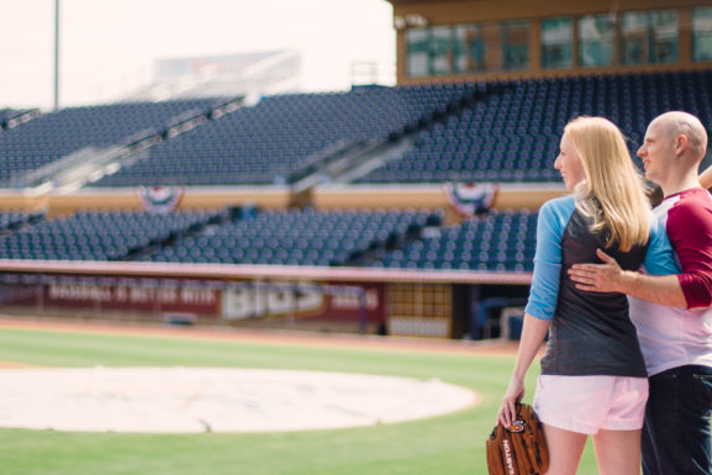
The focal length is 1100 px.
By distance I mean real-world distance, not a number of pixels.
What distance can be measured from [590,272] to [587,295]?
5.4 inches

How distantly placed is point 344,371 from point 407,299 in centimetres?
820

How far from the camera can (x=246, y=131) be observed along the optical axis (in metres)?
43.3

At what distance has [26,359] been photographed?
69.2ft

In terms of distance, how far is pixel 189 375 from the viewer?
1835 centimetres

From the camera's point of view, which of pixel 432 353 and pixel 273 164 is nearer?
pixel 432 353

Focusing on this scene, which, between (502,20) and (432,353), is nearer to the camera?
(432,353)

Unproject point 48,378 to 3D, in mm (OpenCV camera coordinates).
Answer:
(-5044, 2310, 17923)

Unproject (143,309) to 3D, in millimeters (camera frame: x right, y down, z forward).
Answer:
(-6116, 2064, 31558)

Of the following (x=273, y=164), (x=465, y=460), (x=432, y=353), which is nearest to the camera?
(x=465, y=460)

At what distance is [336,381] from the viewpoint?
18.0 meters

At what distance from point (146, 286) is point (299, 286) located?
5.27 meters

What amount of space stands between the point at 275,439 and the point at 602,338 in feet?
28.3

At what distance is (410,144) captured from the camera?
1488 inches

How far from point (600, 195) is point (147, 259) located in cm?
2997

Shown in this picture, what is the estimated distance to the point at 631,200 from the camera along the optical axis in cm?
442

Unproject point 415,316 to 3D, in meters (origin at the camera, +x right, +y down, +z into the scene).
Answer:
(1.48, 1.98, 27.50)

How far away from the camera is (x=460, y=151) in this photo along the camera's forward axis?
35021mm

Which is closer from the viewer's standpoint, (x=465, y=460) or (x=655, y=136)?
(x=655, y=136)

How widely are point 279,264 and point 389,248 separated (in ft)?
10.1

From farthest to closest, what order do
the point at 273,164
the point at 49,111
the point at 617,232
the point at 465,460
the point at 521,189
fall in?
1. the point at 49,111
2. the point at 273,164
3. the point at 521,189
4. the point at 465,460
5. the point at 617,232

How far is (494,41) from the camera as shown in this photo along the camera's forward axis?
4042 cm

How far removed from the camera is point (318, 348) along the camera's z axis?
953 inches
